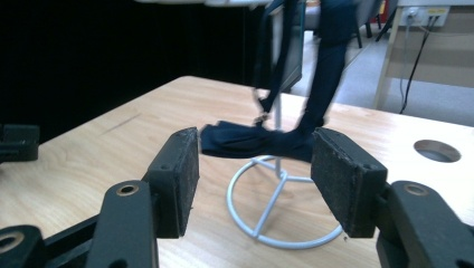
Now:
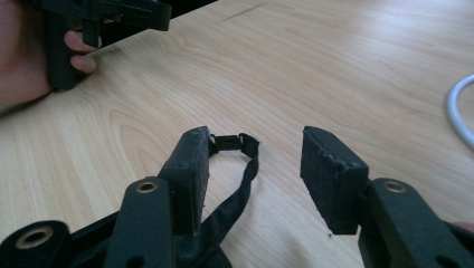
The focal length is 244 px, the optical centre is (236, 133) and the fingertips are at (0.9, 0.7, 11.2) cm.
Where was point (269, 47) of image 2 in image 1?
[132, 155]
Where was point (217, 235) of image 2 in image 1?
out of view
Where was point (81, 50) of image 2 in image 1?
out of view
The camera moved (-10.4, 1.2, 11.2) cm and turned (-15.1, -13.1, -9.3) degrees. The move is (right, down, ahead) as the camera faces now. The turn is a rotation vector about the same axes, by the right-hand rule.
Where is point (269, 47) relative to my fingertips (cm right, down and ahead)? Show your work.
Match in image 1: (132, 155)
Lens distortion: small
Without the rotation = (132, 155) rotated by (15.1, 13.1, 9.3) degrees = (195, 79)
Disparity in x = 195 - 269 = -74 px
Pixels from centre = 195 - 236 = -41 px
Depth = (focal length · move right - pixels from centre · move ahead) / disparity = (244 · (-10.4) - (-41) · 11.2) / (-74) = (-2537.6 - (-459.2)) / (-74) = -2078.4 / (-74) = 28.1 cm
Right of the camera = (x - centre x) · depth / focal length = (269 - 236) · 28.1 / 244 = 3.8 cm
Down from the camera = (y - centre y) · depth / focal length = (47 - 133) · 28.1 / 244 = -9.9 cm
Offset = (right, down, depth) - fingertips = (3.8, -9.9, 28.1) - (0.9, 0.7, 11.2) = (2.9, -10.6, 16.9) cm
Between the fingers? no
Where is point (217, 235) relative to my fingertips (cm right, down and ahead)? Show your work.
Match in image 1: out of view, so can't triangulate
Depth by eye ≈ 12.6 cm
Right of the camera = (x - centre x) · depth / focal length = (217 - 236) · 12.6 / 244 = -1.0 cm
Down from the camera = (y - centre y) · depth / focal length = (235 - 133) · 12.6 / 244 = 5.3 cm
Offset = (right, down, depth) - fingertips = (-1.0, 5.3, 12.6) - (0.9, 0.7, 11.2) = (-1.9, 4.6, 1.4) cm
Between the fingers? no
